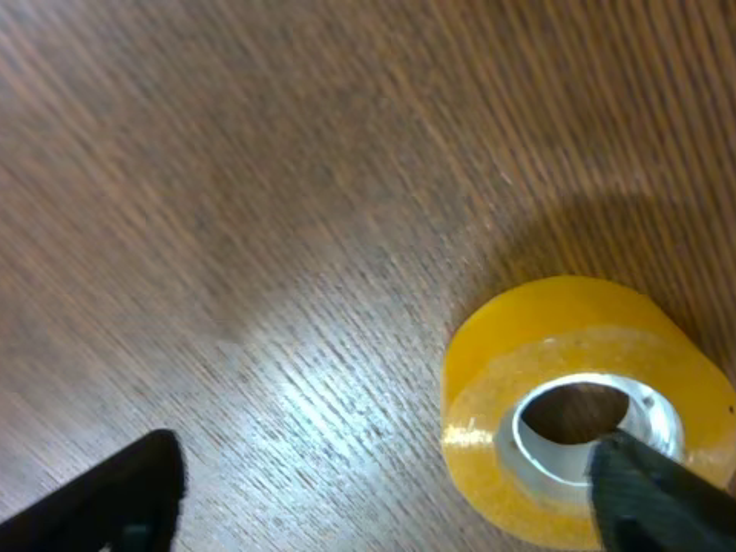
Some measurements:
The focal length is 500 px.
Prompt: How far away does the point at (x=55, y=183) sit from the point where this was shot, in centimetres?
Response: 10.0 cm

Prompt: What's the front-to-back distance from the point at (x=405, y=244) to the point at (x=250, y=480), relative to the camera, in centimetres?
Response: 3.2 cm

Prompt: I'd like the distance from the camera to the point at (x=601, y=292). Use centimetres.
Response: 9.3 cm

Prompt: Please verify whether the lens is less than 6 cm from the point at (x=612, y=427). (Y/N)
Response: N

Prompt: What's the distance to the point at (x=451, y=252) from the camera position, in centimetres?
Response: 9.9 cm

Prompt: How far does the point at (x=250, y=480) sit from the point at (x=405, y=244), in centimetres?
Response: 7.8 cm

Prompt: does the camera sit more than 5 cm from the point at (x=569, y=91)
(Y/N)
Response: Y

